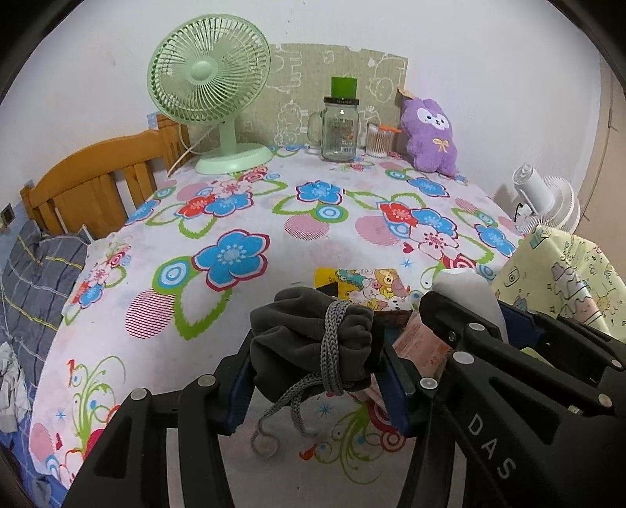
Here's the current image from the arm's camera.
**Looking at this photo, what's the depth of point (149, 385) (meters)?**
0.137m

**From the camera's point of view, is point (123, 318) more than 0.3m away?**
nope

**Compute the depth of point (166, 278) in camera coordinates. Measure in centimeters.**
21.7cm

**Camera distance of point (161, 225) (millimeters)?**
288mm

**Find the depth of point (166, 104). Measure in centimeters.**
27.5cm

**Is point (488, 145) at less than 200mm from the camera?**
nope

